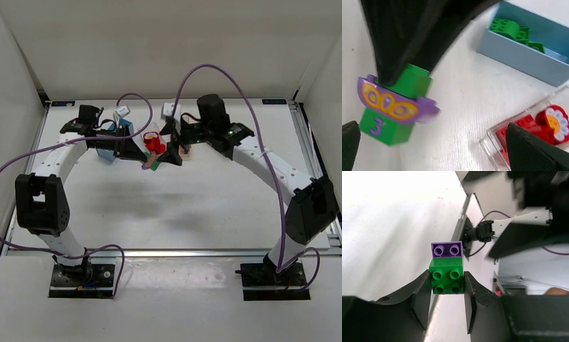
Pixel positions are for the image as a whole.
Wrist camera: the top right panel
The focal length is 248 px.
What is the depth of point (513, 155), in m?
0.13
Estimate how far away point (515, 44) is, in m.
0.40
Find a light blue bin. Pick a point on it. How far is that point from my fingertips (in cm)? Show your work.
Where the fingertips would meet: pixel (431, 128), depth: about 14.9 cm
Light blue bin: pixel (524, 61), depth: about 42.6 cm
Ahead = object depth - fingertip depth = 42.6 - 14.9 = 27.7 cm
Right of the fingertips: about 14.8 cm
Down from the fingertips: about -8.5 cm
Total distance = sqrt(ahead^2 + right^2 + down^2) = sqrt(27.7^2 + 14.8^2 + (-8.5)^2) = 32.5 cm
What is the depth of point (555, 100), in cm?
44.6
